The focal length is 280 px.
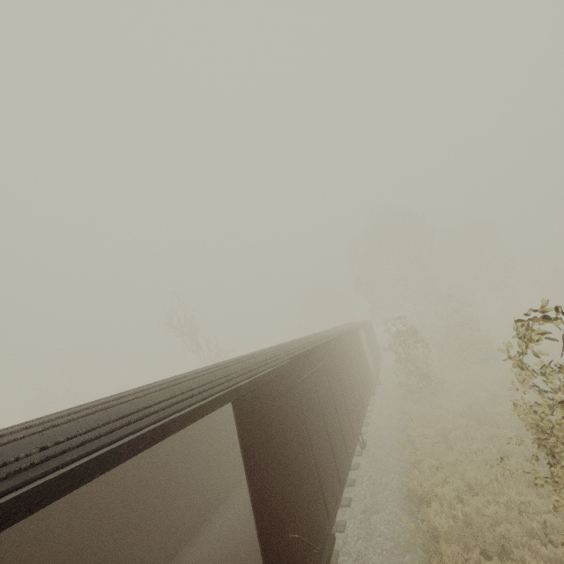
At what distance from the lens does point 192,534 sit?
673 centimetres

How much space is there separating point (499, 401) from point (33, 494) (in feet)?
59.7

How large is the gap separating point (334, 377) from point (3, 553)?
8.04m

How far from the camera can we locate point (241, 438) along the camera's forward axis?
4.09 m

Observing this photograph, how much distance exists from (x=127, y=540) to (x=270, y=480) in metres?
3.50

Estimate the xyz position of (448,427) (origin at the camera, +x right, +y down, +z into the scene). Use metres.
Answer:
(7.05, 6.19, 11.96)

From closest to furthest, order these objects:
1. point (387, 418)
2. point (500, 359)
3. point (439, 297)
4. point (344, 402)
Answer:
point (344, 402) < point (387, 418) < point (500, 359) < point (439, 297)

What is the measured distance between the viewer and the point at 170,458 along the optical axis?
6.79 m

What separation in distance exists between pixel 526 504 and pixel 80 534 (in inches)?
407

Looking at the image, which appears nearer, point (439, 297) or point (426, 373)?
point (426, 373)

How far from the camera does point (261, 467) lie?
431 centimetres

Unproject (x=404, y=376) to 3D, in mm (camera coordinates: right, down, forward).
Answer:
(7858, 6099, 18156)

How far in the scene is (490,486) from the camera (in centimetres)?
787

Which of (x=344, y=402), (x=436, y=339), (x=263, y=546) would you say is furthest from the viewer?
(x=436, y=339)

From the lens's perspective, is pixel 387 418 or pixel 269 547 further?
pixel 387 418

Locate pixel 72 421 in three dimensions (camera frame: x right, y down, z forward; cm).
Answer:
(-227, 152, 306)

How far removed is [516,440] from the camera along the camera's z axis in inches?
201

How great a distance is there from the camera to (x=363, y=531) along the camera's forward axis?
743cm

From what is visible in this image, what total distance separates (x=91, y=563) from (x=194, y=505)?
8.34 ft

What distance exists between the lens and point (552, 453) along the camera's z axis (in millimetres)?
4352

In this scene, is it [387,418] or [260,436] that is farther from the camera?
[387,418]

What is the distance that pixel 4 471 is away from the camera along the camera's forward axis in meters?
2.04
